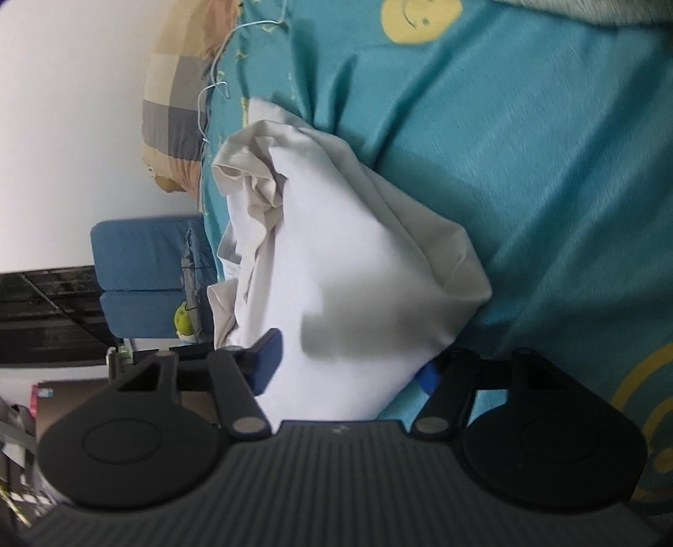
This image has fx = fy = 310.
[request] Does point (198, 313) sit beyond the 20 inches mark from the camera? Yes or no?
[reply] yes
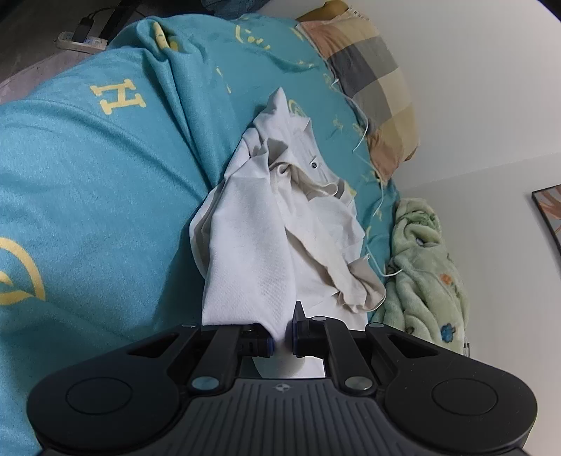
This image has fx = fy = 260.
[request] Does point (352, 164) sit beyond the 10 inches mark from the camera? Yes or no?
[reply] yes
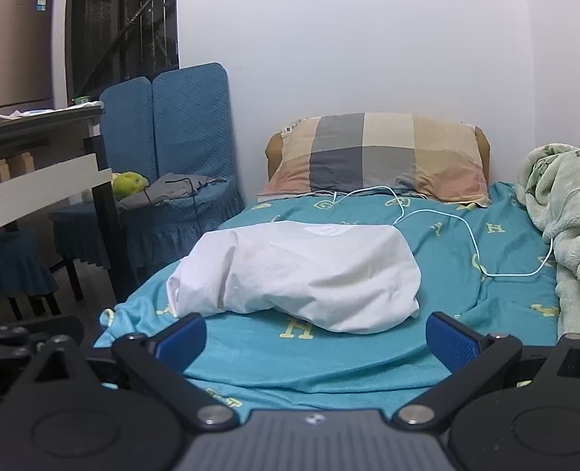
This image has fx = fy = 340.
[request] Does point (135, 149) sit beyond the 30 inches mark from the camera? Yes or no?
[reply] yes
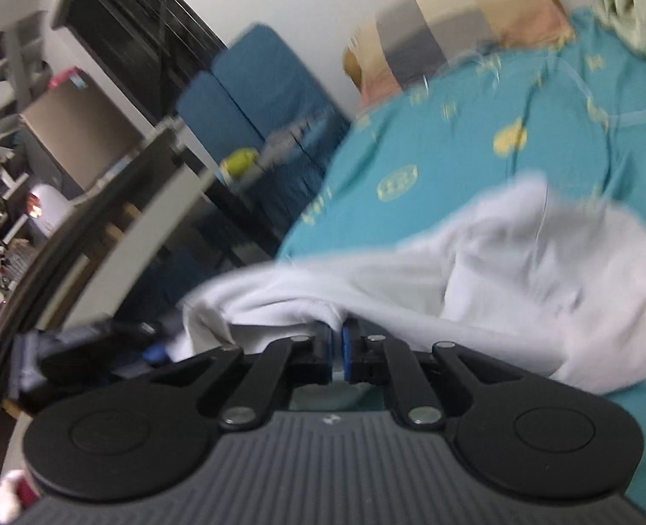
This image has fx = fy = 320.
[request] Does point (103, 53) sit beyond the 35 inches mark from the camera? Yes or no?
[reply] yes
